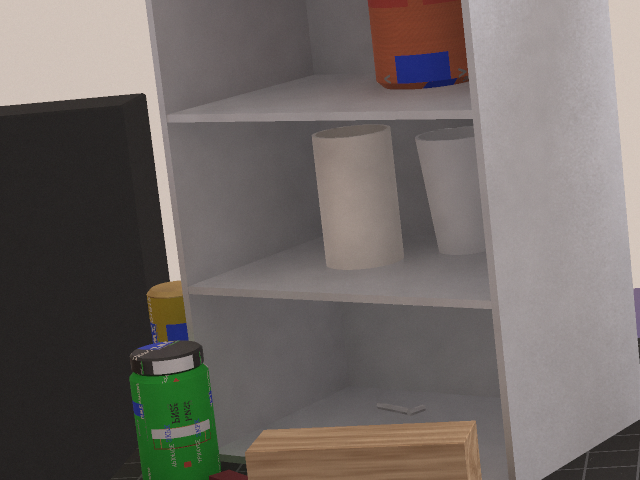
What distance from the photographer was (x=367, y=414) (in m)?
1.881

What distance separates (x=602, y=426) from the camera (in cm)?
174.4

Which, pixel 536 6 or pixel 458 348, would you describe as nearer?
pixel 536 6

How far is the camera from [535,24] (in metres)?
1.643

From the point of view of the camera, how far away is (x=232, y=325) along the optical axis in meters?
1.840

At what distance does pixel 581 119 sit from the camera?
1704mm

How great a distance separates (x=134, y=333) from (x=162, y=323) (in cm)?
164.2

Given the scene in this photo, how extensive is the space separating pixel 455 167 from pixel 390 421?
0.783ft

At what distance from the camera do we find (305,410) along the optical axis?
6.287 feet

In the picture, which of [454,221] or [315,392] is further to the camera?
[315,392]

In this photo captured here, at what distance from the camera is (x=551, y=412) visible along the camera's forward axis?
1677 mm

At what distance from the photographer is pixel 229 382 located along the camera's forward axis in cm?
183.8

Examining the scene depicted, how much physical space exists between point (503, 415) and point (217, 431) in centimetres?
30.4

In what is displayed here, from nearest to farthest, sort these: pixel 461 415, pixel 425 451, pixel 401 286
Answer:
1. pixel 425 451
2. pixel 401 286
3. pixel 461 415

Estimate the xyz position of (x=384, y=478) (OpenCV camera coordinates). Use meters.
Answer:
(0.048, 0.177, 1.581)

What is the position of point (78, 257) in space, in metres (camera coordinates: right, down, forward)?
(-0.397, 0.029, 3.496)

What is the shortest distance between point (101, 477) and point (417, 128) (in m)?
1.825

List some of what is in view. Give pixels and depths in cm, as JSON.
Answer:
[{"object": "cup", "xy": [453, 188], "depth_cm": 177.5}]
